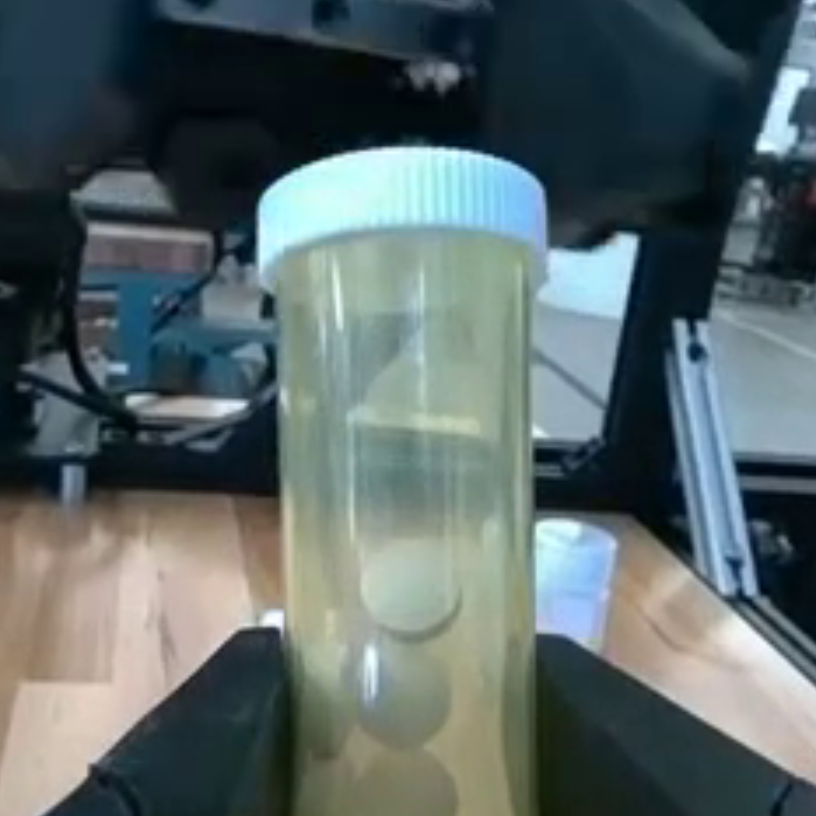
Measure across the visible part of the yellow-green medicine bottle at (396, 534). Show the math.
Real span ~ 2.1 cm
Endpoints: (281, 534), (530, 534)
Span in pixels = 530 - 281 = 249 px
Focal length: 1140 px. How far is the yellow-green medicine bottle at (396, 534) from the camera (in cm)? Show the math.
Distance from the camera = focal length * real span / span in pixels = 1140 * 2.1 / 249 = 9.6 cm
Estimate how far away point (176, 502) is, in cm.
58.4
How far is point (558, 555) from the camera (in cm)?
41.7
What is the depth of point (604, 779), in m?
0.081
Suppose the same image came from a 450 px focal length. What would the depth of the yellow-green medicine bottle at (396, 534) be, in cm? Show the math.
Distance from the camera = focal length * real span / span in pixels = 450 * 2.1 / 249 = 3.8 cm
